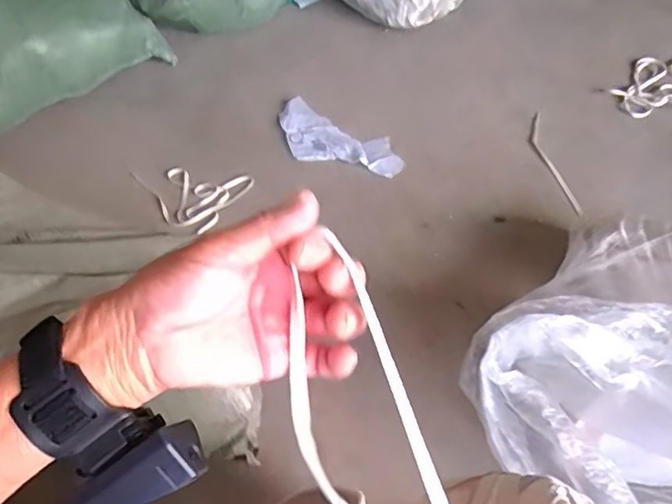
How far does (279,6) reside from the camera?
145.8cm

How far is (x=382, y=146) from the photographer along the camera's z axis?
1098mm

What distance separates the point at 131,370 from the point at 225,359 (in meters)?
0.045

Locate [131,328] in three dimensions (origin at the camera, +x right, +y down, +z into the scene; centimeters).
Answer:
(-9.7, 3.6, 27.1)

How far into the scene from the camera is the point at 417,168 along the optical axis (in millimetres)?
1048

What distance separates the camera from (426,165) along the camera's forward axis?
1.050 metres

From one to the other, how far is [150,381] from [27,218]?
63.0cm

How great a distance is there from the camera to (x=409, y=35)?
1313 mm

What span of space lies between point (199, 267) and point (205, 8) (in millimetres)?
1273

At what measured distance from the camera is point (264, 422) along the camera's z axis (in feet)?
2.547

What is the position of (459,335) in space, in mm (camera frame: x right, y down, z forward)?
(179, 122, 825)

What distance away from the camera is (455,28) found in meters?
1.305

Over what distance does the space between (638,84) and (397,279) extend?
0.671 metres

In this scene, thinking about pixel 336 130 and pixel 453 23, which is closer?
pixel 336 130

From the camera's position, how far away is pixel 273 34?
1.371 meters

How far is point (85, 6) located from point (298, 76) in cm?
47.4

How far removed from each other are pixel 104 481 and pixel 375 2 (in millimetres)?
1302

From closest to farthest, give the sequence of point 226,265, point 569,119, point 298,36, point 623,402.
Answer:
1. point 226,265
2. point 623,402
3. point 569,119
4. point 298,36

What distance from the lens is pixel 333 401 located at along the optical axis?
29.47 inches

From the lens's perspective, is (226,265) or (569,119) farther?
(569,119)

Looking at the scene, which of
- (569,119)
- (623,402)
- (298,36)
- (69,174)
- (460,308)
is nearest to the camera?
(623,402)

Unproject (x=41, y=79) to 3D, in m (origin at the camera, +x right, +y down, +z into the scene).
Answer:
(-0.607, -0.357, 1.176)

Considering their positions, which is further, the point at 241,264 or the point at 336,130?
the point at 336,130
